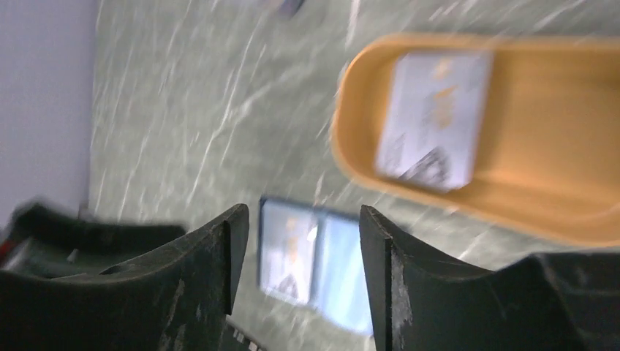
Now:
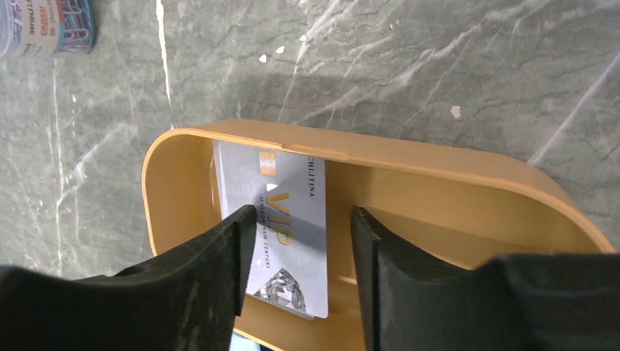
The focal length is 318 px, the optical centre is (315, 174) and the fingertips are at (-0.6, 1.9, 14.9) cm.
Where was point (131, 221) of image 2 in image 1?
[279, 147]
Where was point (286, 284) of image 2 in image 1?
[433, 162]
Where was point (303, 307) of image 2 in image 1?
[445, 179]
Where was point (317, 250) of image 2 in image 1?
[464, 132]
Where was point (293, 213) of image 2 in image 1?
[455, 102]
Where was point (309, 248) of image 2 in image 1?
[458, 130]
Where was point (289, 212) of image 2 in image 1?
[451, 102]
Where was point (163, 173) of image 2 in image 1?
[351, 89]
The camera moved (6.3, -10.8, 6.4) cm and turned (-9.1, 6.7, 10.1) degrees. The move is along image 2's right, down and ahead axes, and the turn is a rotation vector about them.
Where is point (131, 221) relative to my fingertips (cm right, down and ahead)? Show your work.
Same point in image 1: (279, 147)
Lens distortion: small
With the camera's turn undone = (279, 147) rotated by (9.1, -6.7, -10.1) degrees = (230, 105)
Shift in y = 105 − 221 = -116 px
Pixels from centre = 105 − 174 = -69 px
Depth = (focal length × move down − pixels from centre × move ahead) ÷ shift = (318 × (-10.8) − (-69) × 6.4) ÷ (-116) = (-3434.4 − (-441.6)) ÷ (-116) = -2992.8 ÷ (-116) = 25.8 cm
Right of the camera = (x − centre x) × depth ÷ focal length = (131 − 315) × 25.8 ÷ 318 = -14.9 cm
Down from the camera = (y − centre y) × depth ÷ focal length = (221 − 174) × 25.8 ÷ 318 = 3.8 cm
From the fingertips = (right, down, depth) − fingertips = (-14.9, 3.8, 25.8) − (-0.6, 1.9, 14.9) = (-14.3, 1.9, 10.9) cm
Between the fingers? no
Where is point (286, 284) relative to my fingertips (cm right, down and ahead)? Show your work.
Same point in image 1: (433, 162)
Lens distortion: small
With the camera's turn undone = (433, 162) rotated by (9.1, -6.7, -10.1) degrees = (386, 95)
Shift in y = 95 − 284 = -189 px
Pixels from centre = 95 − 174 = -79 px
Depth = (focal length × move down − pixels from centre × move ahead) ÷ shift = (318 × (-10.8) − (-79) × 6.4) ÷ (-189) = (-3434.4 − (-505.6)) ÷ (-189) = -2928.8 ÷ (-189) = 15.5 cm
Right of the camera = (x − centre x) × depth ÷ focal length = (286 − 315) × 15.5 ÷ 318 = -1.4 cm
Down from the camera = (y − centre y) × depth ÷ focal length = (284 − 174) × 15.5 ÷ 318 = 5.4 cm
From the fingertips = (right, down, depth) − fingertips = (-1.4, 5.4, 15.5) − (-0.6, 1.9, 14.9) = (-0.8, 3.5, 0.6) cm
Between the fingers? no
